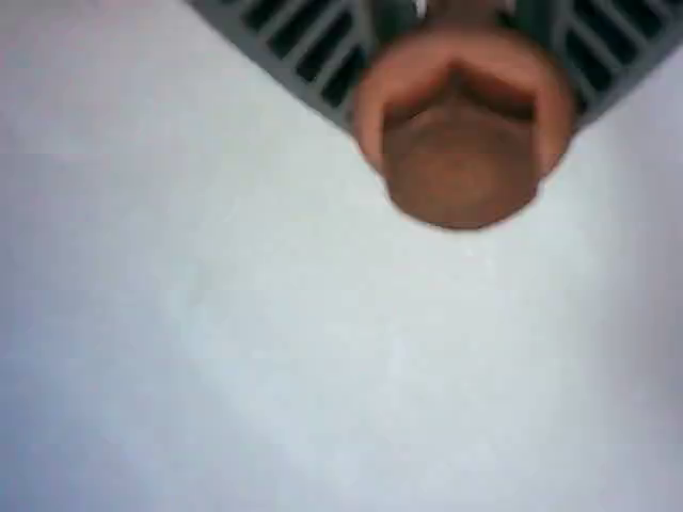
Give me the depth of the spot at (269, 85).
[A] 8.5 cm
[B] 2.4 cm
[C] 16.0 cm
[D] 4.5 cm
[C] 16.0 cm
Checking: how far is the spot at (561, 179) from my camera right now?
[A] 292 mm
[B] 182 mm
[B] 182 mm
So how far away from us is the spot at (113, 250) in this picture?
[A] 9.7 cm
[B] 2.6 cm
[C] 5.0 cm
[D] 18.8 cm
[D] 18.8 cm
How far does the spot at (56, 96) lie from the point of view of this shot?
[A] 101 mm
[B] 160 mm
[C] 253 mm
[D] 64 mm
[B] 160 mm
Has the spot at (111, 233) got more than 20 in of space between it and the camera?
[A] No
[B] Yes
[A] No
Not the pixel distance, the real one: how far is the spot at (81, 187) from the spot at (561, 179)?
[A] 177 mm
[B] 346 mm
[A] 177 mm
